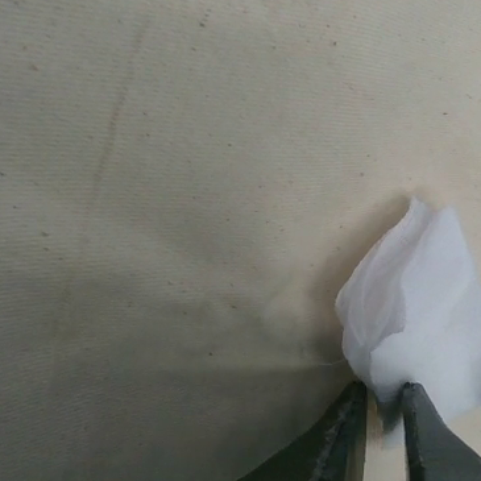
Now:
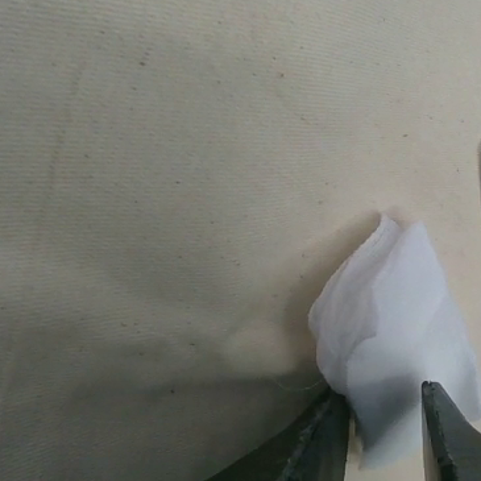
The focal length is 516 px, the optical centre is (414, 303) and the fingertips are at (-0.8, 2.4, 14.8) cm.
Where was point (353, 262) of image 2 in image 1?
[383, 247]
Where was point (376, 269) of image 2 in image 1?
[404, 257]
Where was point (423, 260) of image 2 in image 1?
[452, 247]
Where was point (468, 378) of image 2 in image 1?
out of view
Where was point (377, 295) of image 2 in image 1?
[404, 286]
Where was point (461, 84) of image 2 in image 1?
out of view
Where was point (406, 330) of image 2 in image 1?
[431, 319]
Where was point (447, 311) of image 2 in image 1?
[473, 297]
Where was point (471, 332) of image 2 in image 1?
out of view
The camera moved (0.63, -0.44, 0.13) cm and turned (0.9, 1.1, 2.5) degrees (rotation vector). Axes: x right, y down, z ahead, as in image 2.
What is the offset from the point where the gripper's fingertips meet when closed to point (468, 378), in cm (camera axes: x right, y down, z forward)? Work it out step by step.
Match in image 1: out of view, so can't triangulate
Estimated depth ≈ 16.7 cm
Right of the camera = (x - centre x) * depth / focal length = (468 - 414) * 16.7 / 516 = 1.7 cm
Down from the camera = (y - centre y) * depth / focal length = (378 - 303) * 16.7 / 516 = 2.4 cm
From the fingertips = (right, down, depth) - fingertips = (1.7, 2.4, 16.7) - (-0.8, 2.4, 14.8) = (2.5, 0.0, 1.9) cm
Between the fingers? maybe
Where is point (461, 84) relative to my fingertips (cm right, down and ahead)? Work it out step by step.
Match in image 1: out of view, so can't triangulate
Estimated depth ≈ 15.2 cm
Right of the camera = (x - centre x) * depth / focal length = (461 - 414) * 15.2 / 516 = 1.4 cm
Down from the camera = (y - centre y) * depth / focal length = (84 - 303) * 15.2 / 516 = -6.5 cm
From the fingertips = (right, down, depth) - fingertips = (1.4, -6.5, 15.2) - (-0.8, 2.4, 14.8) = (2.2, -8.9, 0.4) cm
Between the fingers? no
